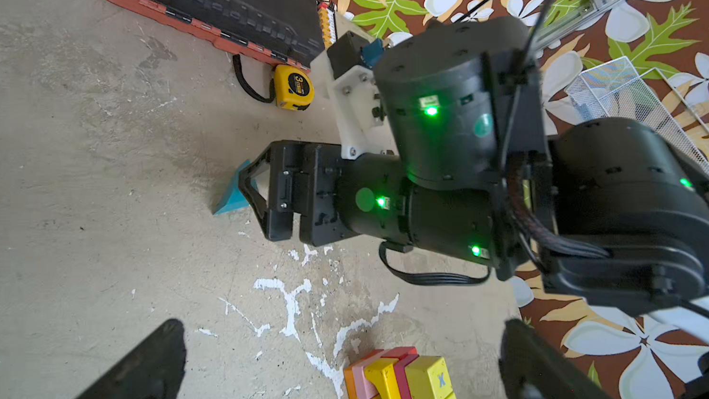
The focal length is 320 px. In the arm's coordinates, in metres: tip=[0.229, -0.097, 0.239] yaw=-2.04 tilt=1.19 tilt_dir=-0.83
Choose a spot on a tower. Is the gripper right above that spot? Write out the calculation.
Tower: at (403, 395)
Going straight down, the gripper lands at: (130, 372)
Offset right in the picture ~ 0.231 m
Offset up in the picture ~ -0.015 m
Picture right, in the arm's axes = (cos(yaw), sin(yaw)) = (cos(-2.04), sin(-2.04)) = (-0.452, -0.892)
Picture up, in the arm's axes = (-sin(yaw), cos(yaw)) = (0.892, -0.452)
Move = offset right * picture right + offset up * picture up = 0.231 * (-0.452, -0.892) + (-0.015) * (0.892, -0.452) = (-0.118, -0.199) m
Target = tip + move = (0.229, -0.097) + (-0.118, -0.199) = (0.111, -0.296) m
Distance to move = sqrt((-0.118)**2 + (-0.199)**2) = 0.231 m
Lined up (within 0.02 m)? 0.231 >= 0.02, so no
